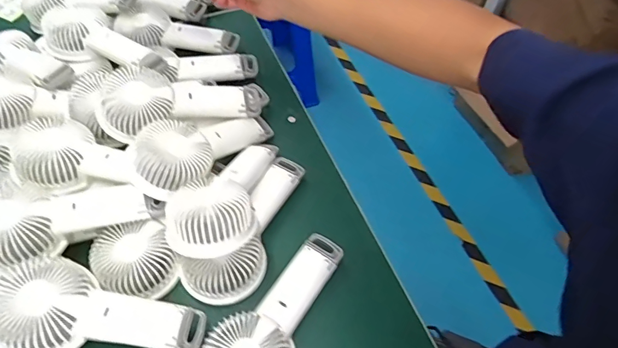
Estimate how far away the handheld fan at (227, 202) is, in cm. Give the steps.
Edges: (164, 220), (276, 152)
Physical size ≈ 14.2 cm
Size in the image = √((276 − 164)² + (220 − 152)²) = 131 px
Focal length ≈ 420 px
Depth = focal length × physical size / size in the image = 420 × 14.2 / 131 = 45.5 cm
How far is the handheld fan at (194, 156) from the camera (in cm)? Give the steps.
Edges: (140, 191), (261, 117)
Physical size ≈ 16.4 cm
Size in the image = √((261 − 140)² + (191 − 117)²) = 142 px
Depth = focal length × physical size / size in the image = 420 × 16.4 / 142 = 48.5 cm
